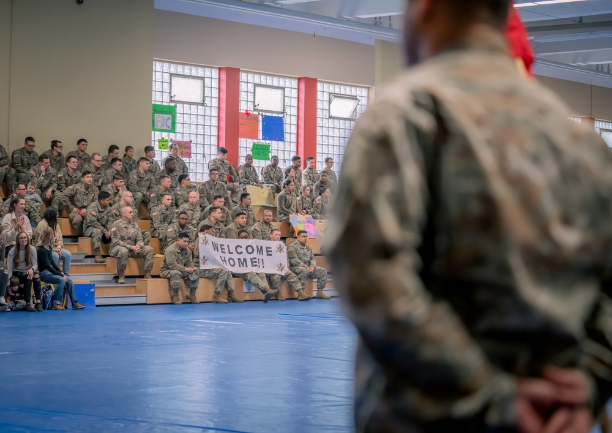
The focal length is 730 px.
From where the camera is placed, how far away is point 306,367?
6.74 metres

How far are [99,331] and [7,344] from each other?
147cm

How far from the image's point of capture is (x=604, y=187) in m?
1.26

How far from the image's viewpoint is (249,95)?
20672 mm

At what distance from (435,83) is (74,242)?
48.2 feet

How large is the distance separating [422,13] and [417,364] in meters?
0.62

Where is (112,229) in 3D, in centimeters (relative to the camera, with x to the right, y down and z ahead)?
(-377, 25, 1420)

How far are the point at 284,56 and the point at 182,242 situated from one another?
27.8 feet

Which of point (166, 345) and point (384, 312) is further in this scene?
point (166, 345)

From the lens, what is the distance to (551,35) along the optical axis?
18.8 m

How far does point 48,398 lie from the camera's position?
530cm

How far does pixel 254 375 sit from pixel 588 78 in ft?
75.9

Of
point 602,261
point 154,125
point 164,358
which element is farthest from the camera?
point 154,125

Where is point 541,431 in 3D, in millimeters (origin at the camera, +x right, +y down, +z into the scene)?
(343, 312, 1061)

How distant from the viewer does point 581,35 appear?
19.3 meters

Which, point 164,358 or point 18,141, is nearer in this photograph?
point 164,358

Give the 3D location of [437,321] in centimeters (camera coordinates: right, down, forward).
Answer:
(20, 16, 108)

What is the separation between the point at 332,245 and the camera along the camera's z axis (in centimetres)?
109

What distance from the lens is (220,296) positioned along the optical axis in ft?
48.4

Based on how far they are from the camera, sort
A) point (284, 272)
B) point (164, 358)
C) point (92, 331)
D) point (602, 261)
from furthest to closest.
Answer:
point (284, 272) > point (92, 331) > point (164, 358) > point (602, 261)

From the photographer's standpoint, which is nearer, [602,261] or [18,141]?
[602,261]

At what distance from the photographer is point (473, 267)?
44.6 inches

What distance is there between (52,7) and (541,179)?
59.0 ft
